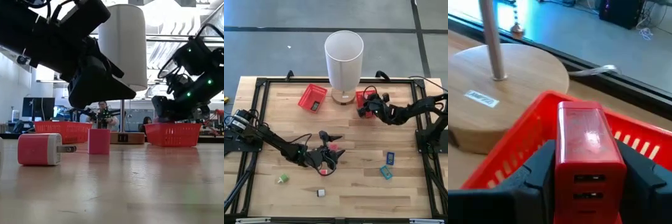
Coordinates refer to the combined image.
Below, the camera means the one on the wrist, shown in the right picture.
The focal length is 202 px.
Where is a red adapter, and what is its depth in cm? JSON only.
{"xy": [588, 134], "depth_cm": 9.0}
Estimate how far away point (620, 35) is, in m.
2.36
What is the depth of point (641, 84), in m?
0.24
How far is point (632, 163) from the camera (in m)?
0.07
